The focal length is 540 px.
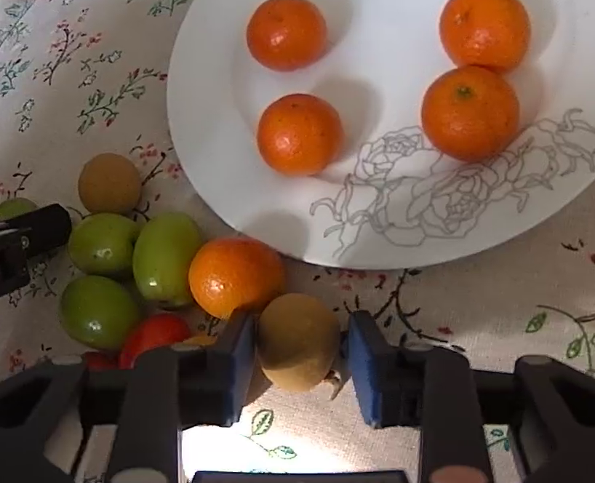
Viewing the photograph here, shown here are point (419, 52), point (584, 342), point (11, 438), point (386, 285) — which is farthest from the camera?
point (419, 52)

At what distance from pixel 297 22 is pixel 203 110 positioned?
5.6cm

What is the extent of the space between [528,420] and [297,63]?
0.554 feet

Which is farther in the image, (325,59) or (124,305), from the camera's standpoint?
(325,59)

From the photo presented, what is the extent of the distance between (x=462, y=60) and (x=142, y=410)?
15.2cm

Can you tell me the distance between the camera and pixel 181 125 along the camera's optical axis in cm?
22.4

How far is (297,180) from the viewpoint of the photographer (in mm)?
198

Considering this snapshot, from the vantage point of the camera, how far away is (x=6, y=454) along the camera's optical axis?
0.192 feet

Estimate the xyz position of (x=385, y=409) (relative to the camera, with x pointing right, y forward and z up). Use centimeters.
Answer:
(1.7, 10.1, -3.3)

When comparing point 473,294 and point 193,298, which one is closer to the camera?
point 473,294

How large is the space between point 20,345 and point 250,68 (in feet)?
0.542

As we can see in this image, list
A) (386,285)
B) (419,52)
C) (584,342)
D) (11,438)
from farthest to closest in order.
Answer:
1. (419,52)
2. (386,285)
3. (584,342)
4. (11,438)

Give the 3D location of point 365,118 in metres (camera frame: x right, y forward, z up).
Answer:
(0.026, 0.201, 0.047)

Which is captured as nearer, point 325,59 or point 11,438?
point 11,438

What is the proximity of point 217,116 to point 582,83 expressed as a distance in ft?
0.474

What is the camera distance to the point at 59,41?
31.3 cm

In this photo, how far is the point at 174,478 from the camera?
0.060m

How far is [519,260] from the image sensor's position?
166mm

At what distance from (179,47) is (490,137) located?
0.154 metres

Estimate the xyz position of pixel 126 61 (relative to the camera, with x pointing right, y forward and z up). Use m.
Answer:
(-0.095, 0.277, 0.098)

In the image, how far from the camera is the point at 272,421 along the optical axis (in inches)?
6.82

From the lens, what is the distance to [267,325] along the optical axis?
0.470 ft

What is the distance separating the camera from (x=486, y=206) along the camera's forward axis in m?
0.162
